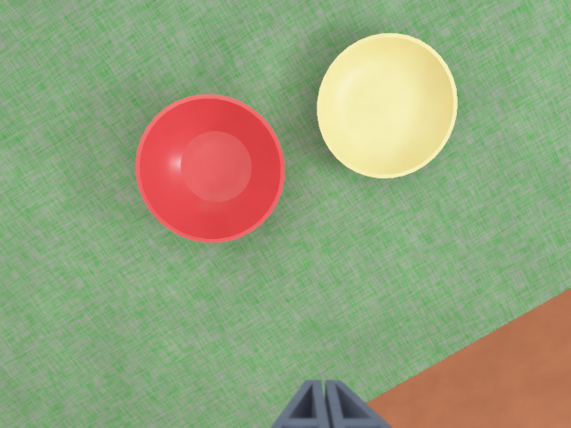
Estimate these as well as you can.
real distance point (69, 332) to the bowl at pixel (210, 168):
20 cm
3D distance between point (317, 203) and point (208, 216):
9 cm
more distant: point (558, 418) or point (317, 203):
point (558, 418)
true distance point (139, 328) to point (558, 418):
58 cm
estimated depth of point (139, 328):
40 cm
